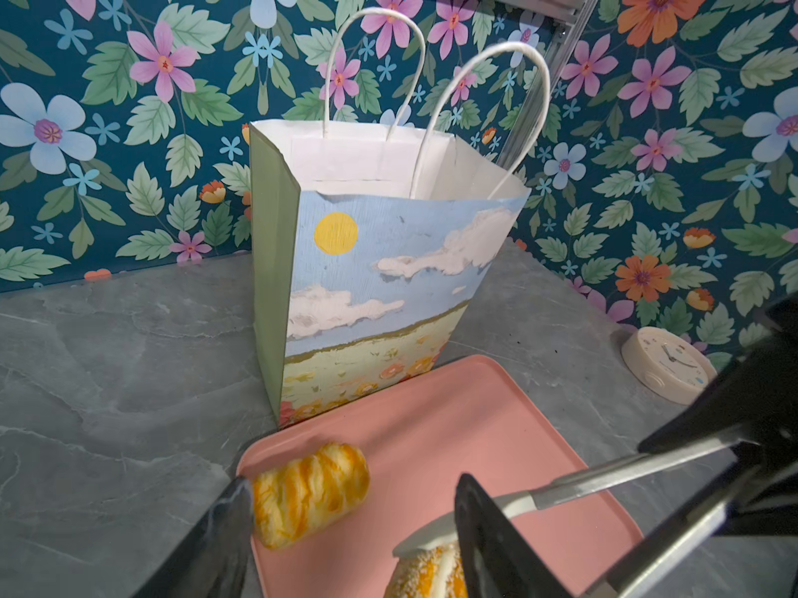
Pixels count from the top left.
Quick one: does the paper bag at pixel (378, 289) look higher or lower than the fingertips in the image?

higher

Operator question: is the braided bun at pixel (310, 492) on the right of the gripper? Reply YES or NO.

NO

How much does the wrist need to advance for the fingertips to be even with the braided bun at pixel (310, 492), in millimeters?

133 millimeters

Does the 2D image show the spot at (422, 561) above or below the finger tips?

below

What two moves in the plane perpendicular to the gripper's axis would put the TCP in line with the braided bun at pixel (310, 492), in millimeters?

37 millimeters to the left and 186 millimeters down

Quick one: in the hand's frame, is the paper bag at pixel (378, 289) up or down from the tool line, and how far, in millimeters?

28 millimeters down

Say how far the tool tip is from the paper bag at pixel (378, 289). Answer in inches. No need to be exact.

8 inches

